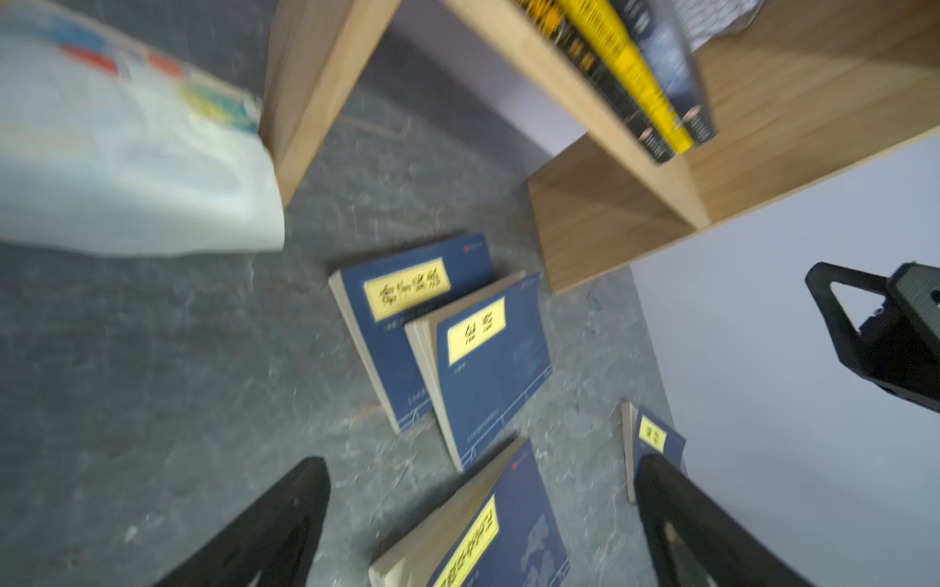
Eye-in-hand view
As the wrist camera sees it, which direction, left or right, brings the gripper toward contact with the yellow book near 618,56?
right
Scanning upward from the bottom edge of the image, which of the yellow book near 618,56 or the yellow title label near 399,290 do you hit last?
the yellow book
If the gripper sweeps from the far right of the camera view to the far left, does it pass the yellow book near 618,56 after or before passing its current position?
before
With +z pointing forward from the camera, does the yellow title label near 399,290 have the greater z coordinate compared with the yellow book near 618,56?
yes
